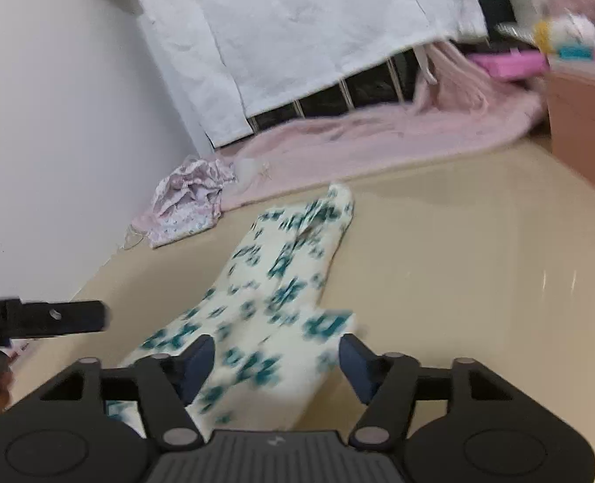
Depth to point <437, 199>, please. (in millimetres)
381
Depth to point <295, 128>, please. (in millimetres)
790
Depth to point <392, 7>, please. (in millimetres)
549
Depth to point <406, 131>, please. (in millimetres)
634
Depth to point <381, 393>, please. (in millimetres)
73
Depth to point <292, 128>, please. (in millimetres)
791
